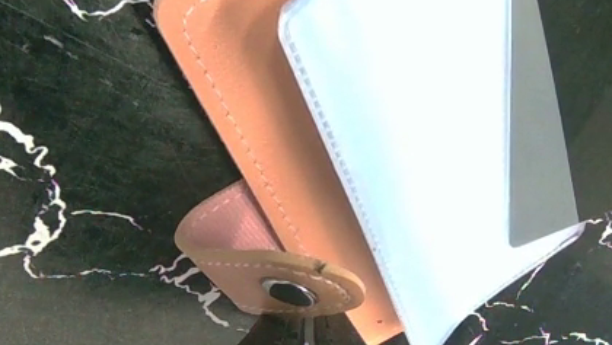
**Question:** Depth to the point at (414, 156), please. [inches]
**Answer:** Roughly 5.0 in.

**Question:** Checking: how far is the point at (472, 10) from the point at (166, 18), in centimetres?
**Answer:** ~5.6 cm

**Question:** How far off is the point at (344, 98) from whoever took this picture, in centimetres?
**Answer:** 11.4 cm or so.

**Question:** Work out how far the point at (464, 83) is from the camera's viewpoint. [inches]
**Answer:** Somewhere near 4.9 in.

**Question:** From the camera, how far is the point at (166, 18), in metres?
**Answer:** Approximately 0.102 m.

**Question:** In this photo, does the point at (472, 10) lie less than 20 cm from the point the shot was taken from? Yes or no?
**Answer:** yes

